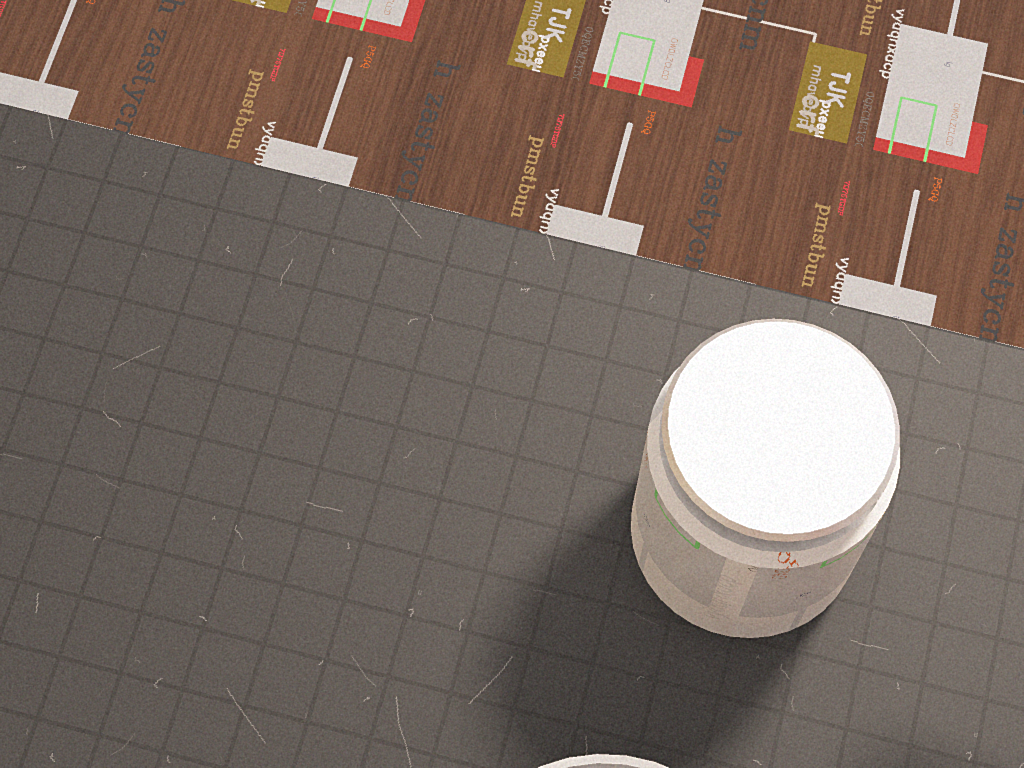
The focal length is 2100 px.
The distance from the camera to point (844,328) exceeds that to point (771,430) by 5.3 in.
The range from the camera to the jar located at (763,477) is 25.9 in.
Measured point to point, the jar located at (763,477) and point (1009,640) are 5.9 in apart.
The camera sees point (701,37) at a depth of 69.1 in.
